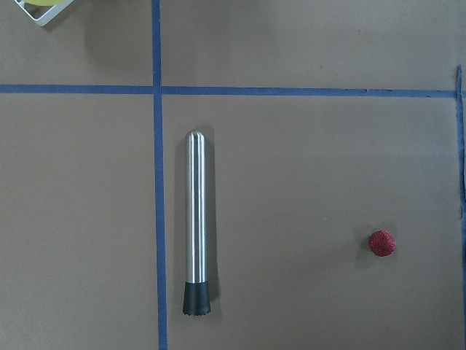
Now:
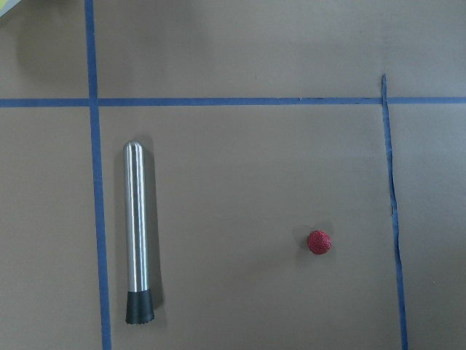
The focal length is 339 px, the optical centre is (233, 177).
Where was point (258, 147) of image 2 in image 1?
[320, 141]
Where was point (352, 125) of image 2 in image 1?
[422, 119]
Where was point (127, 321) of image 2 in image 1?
[184, 312]
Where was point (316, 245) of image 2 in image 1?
[379, 246]
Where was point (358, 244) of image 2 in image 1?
[423, 247]
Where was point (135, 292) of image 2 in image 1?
[192, 283]
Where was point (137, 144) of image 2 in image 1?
[199, 134]
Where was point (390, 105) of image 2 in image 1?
[464, 99]
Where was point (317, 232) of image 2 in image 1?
[381, 232]
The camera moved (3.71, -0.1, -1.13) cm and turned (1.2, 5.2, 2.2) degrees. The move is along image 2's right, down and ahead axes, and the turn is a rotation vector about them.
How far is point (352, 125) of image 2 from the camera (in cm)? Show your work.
Match in image 1: (422, 119)
Lens distortion: small
Corrected for the turn = (422, 119) rotated by (-1.2, -5.2, -2.2) degrees = (381, 122)
Shift in x = 381 - 352 = 29 px
Pixels from centre = 381 - 233 = 148 px
Depth = (focal length · move right - pixels from centre · move ahead) / shift = (339 · 3.71 - 148 · (-1.13)) / 29 = (1257.69 - (-167.24)) / 29 = 1424.93 / 29 = 49.1 cm
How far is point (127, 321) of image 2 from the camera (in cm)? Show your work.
Match in image 1: (184, 312)
Lens distortion: small
Corrected for the turn = (184, 312) rotated by (-1.2, -5.2, -2.2) degrees = (157, 325)
Shift in x = 157 - 127 = 30 px
Pixels from centre = 157 - 233 = -76 px
Depth = (focal length · move right - pixels from centre · move ahead) / shift = (339 · 3.71 - (-76) · (-1.13)) / 30 = (1257.69 - 85.88) / 30 = 1171.81 / 30 = 39.1 cm
